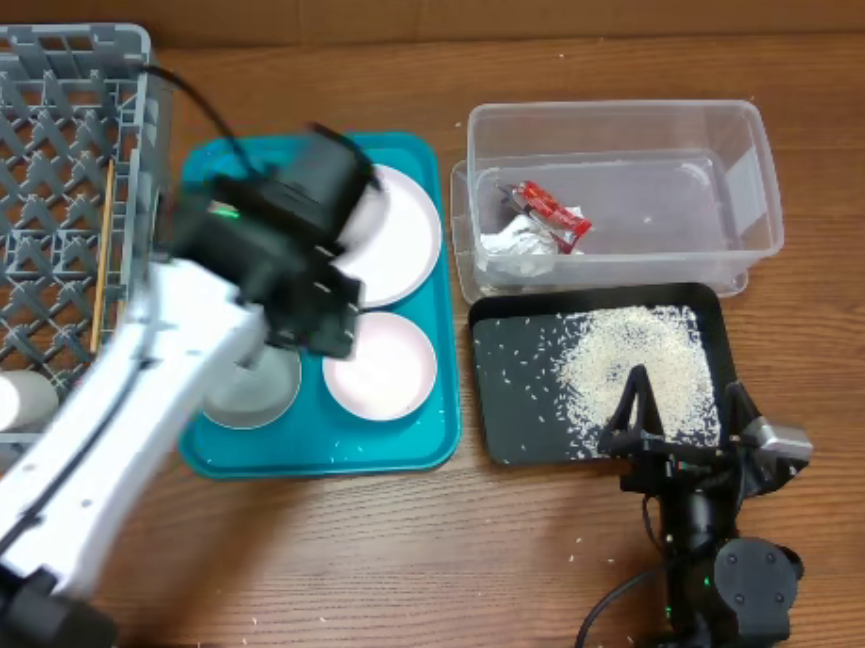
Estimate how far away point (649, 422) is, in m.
0.684
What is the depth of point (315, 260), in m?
0.501
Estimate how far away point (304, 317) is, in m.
0.640
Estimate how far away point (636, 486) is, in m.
0.711
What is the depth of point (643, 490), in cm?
71.9
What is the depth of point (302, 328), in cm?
63.9
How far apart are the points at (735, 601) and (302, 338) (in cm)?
34.8
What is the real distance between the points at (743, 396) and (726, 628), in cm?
22.4
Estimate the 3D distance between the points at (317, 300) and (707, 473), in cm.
33.7
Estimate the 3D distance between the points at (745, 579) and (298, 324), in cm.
35.5
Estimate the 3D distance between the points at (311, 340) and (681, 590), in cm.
34.2
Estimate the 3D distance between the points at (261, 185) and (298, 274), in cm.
7.7
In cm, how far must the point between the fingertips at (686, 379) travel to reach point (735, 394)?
4.7
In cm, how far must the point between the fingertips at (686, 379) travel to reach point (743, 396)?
4.9
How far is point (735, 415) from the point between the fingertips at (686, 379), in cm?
5.6
